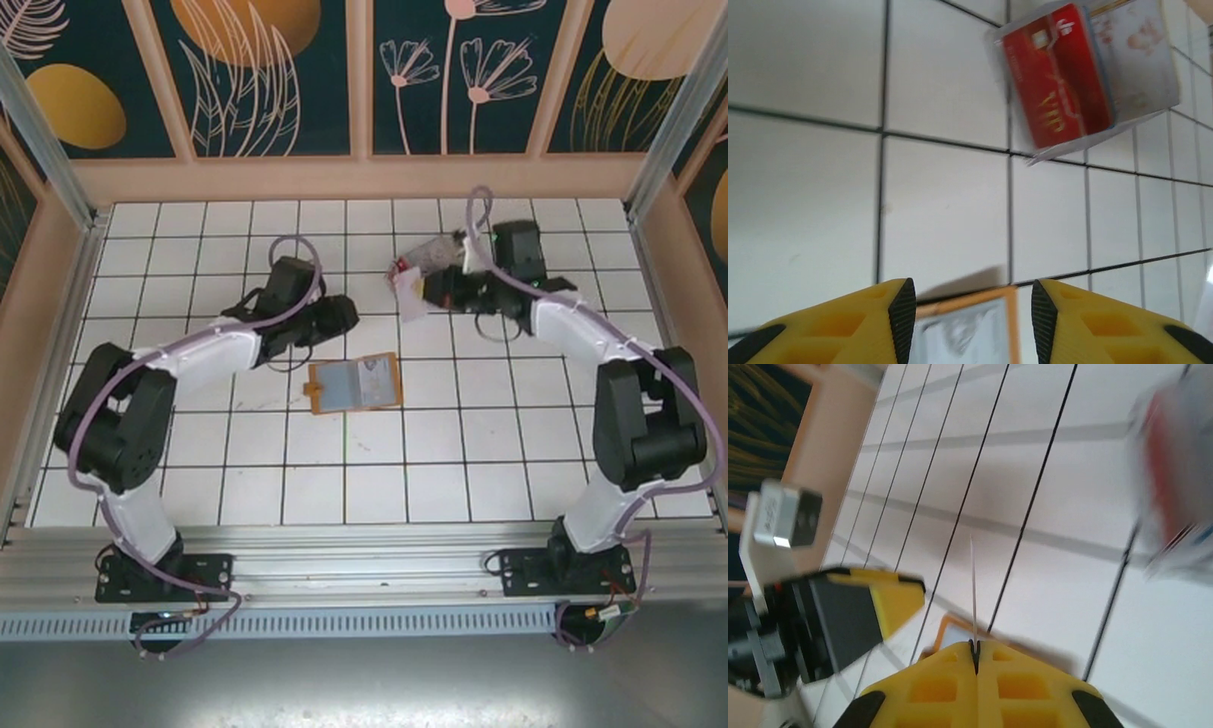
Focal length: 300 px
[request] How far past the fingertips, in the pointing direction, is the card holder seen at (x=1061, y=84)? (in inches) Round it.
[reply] 6 in
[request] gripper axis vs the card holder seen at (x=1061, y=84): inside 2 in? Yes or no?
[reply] no
